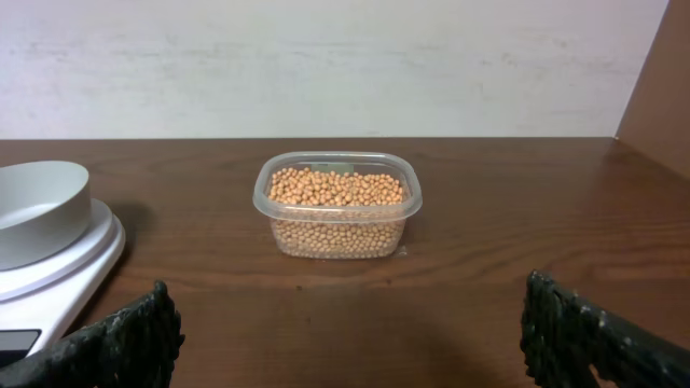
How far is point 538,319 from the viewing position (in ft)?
0.27

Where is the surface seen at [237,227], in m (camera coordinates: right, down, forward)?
(-0.116, 0.039, 0.390)

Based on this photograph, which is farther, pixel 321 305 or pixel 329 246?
pixel 329 246

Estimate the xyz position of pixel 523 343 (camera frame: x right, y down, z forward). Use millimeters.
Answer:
(47, 39, 90)

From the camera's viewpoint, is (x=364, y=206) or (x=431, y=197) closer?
(x=364, y=206)

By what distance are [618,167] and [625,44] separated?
0.20 meters

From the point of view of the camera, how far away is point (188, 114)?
567 millimetres

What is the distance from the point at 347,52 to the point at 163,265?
39.3 centimetres

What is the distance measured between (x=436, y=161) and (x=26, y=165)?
1.622ft

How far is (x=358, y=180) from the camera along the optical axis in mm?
386

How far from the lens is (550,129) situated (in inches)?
24.77

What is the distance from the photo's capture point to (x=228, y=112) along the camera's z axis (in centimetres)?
57.0

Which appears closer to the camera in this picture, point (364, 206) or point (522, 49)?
point (364, 206)

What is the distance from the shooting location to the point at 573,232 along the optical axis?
39.5cm

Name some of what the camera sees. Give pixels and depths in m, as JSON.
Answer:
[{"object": "tub", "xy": [261, 199], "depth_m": 0.317}, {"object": "scale", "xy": [74, 264], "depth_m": 0.287}, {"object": "beans", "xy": [336, 189], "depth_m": 0.375}]

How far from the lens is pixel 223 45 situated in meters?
0.52

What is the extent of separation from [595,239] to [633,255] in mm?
35

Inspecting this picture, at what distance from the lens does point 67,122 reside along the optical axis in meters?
0.56
